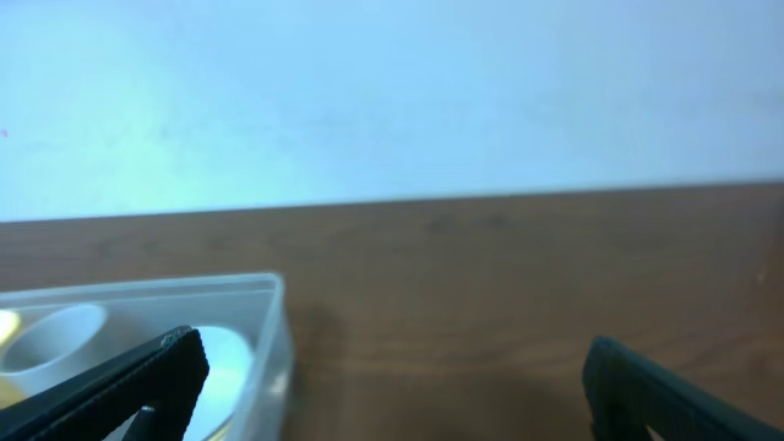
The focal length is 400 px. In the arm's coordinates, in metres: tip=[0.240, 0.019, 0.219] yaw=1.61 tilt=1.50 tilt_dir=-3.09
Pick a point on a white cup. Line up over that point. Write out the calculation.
White cup: pixel (77, 350)
Going straight down, the gripper lands: below the picture
Offset right in the picture: about -0.264 m
Offset up in the picture: about 0.151 m
Picture right, in the arm's axes = (cos(yaw), sin(yaw)) = (cos(1.61), sin(1.61)) = (-0.039, 0.999)
Picture up, in the arm's axes = (-sin(yaw), cos(yaw)) = (-0.999, -0.039)
Move = offset right * picture right + offset up * picture up = -0.264 * (-0.039, 0.999) + 0.151 * (-0.999, -0.039) = (-0.141, -0.270) m
Goal = tip + move = (0.240, 0.019) + (-0.141, -0.270) = (0.099, -0.251) m
Distance to move = sqrt((-0.141)^2 + (-0.270)^2) = 0.305 m
Lined up before moving (within 0.02 m)? 0.305 >= 0.02, so no
